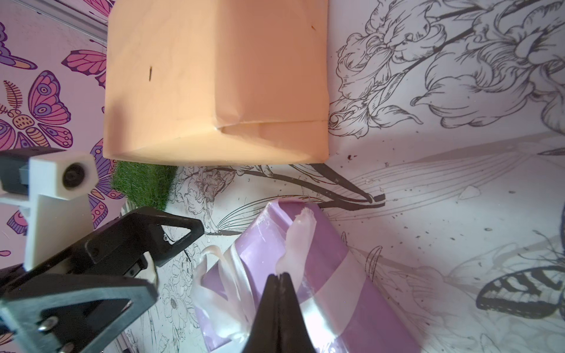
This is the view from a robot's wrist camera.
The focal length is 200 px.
(1) I'd like the distance from the camera to the spot at (108,254).
Solution: Roughly 17.8 centimeters
(2) I'd like the distance from the camera to the spot at (333,132).
Solution: Roughly 19.5 centimeters
(3) I'd like the distance from the camera to the spot at (347,39).
Solution: Roughly 19.3 centimeters
(4) I'd like the distance from the camera to the spot at (75,110).
Solution: Roughly 53.3 centimeters
(5) I'd like the distance from the camera to the spot at (241,104).
Solution: Roughly 10.1 centimeters
(6) I'd like the distance from the camera to the spot at (286,43).
Solution: Roughly 13.2 centimeters
(7) Straight-line distance, the spot at (187,141) to the spot at (286,43)?
Solution: Roughly 8.8 centimeters
(8) For this image, determine the depth of the spot at (187,141).
Solution: Roughly 12.5 centimeters
